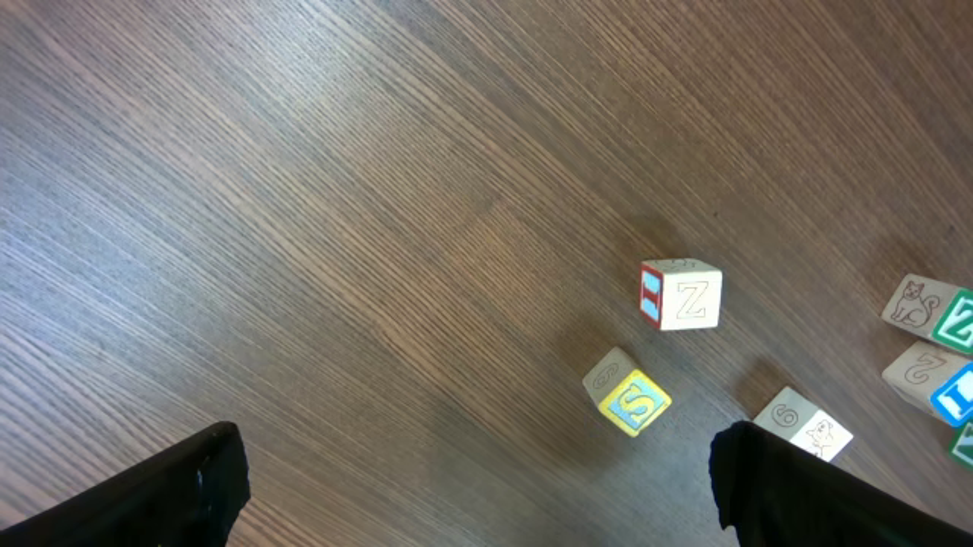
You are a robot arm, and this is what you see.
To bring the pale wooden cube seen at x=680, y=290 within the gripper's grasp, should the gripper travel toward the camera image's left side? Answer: no
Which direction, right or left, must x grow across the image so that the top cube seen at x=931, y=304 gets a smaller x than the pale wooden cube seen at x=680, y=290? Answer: left
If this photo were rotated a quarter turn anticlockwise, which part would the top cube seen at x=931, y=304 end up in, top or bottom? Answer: top
